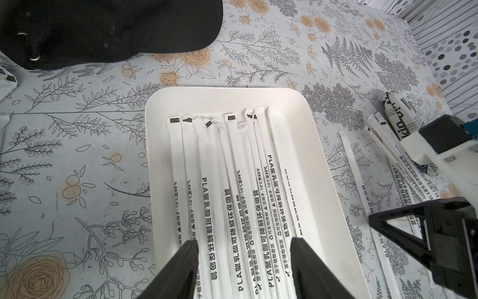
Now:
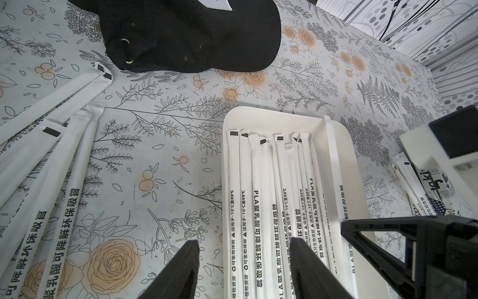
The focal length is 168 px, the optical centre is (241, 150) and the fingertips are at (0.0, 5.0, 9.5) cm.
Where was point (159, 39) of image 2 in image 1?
[55, 25]
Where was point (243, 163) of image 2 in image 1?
[188, 150]
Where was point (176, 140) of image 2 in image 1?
[105, 138]
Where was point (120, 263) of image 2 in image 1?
[45, 281]
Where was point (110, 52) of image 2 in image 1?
[5, 50]
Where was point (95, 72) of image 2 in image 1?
out of view
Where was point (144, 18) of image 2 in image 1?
[35, 4]
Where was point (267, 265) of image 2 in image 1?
[221, 255]
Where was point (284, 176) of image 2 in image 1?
[237, 158]
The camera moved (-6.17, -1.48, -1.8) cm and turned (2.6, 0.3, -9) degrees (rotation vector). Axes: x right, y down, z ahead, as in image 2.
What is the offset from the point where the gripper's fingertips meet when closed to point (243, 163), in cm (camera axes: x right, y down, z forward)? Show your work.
Same point in image 1: (188, 150)
Lens distortion: small
Without the rotation = (188, 150) rotated by (-2.6, -0.3, 9) degrees = (187, 149)
Parallax in x = 187 − 243 = -56 px
Pixels from centre = 187 − 241 = -54 px
Depth = (focal length × move right − pixels from centre × move ahead) ÷ parallax = (168 × (-6.17) − (-54) × (-1.8)) ÷ (-56) = (-1036.56 − 97.2) ÷ (-56) = -1133.76 ÷ (-56) = 20.2 cm
Right of the camera = (x − centre x) × depth ÷ focal length = (243 − 241) × 20.2 ÷ 168 = 0.2 cm
Down from the camera = (y − centre y) × depth ÷ focal length = (163 − 150) × 20.2 ÷ 168 = 1.6 cm
From the fingertips = (right, down, depth) − fingertips = (0.2, 1.6, 20.2) − (0.0, 5.0, 9.5) = (0.2, -3.4, 10.7) cm
If I closed now, would that point be between the fingertips? no
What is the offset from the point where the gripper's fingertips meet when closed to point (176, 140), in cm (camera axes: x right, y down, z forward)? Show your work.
Same point in image 1: (105, 138)
Lens distortion: small
Without the rotation = (105, 138) rotated by (-2.6, -0.3, 9) degrees = (107, 124)
Parallax in x = 107 − 176 = -69 px
Pixels from centre = 107 − 241 = -134 px
Depth = (focal length × move right − pixels from centre × move ahead) ÷ parallax = (168 × (-6.17) − (-134) × (-1.8)) ÷ (-69) = (-1036.56 − 241.2) ÷ (-69) = -1277.76 ÷ (-69) = 18.5 cm
Right of the camera = (x − centre x) × depth ÷ focal length = (176 − 241) × 18.5 ÷ 168 = -7.2 cm
Down from the camera = (y − centre y) × depth ÷ focal length = (140 − 150) × 18.5 ÷ 168 = -1.1 cm
From the fingertips = (right, down, depth) − fingertips = (-7.2, -1.1, 18.5) − (0.0, 5.0, 9.5) = (-7.2, -6.1, 9.0) cm
If I closed now, would that point be between the fingertips? no
